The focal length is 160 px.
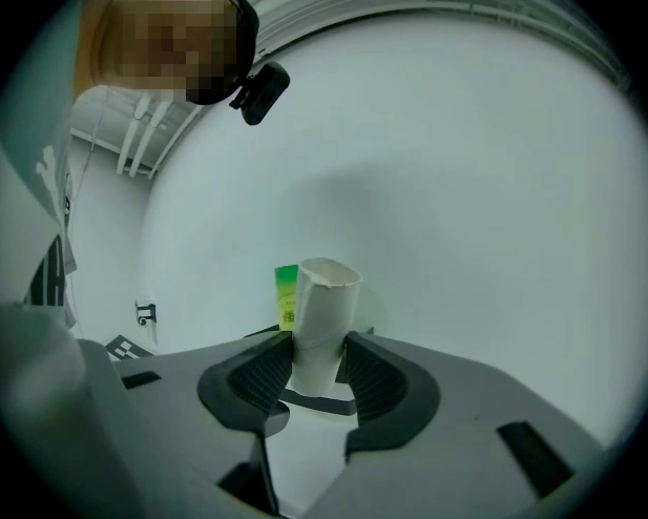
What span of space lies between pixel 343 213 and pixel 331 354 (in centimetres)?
19.6

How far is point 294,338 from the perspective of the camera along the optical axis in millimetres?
103

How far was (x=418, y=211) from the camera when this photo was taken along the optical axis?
0.20 metres

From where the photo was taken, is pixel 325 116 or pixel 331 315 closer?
pixel 331 315

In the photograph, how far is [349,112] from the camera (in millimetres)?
255

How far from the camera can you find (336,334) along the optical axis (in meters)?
0.10

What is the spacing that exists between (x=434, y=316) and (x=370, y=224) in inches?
6.03

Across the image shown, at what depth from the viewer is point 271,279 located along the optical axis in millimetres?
279

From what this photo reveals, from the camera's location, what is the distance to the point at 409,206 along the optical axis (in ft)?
0.66

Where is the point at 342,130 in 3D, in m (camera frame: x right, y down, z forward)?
(0.039, -0.252, 0.256)

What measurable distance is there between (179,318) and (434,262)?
2.336 ft

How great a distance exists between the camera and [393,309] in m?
0.20

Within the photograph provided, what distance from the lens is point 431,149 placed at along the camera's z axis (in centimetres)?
19.2

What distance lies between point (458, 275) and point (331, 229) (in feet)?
0.63

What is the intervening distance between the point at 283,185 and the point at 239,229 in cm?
13.9

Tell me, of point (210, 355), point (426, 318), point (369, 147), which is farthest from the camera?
point (369, 147)

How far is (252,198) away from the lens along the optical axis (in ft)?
1.06

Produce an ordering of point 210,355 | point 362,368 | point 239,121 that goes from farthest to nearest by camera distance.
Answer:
point 239,121 → point 362,368 → point 210,355

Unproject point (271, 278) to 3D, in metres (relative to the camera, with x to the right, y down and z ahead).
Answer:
(-0.096, 0.036, 0.280)

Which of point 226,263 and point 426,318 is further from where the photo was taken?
point 226,263

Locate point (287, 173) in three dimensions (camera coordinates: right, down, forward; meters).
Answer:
(-0.075, -0.175, 0.293)

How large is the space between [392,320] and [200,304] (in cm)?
46.6

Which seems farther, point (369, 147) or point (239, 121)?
point (239, 121)
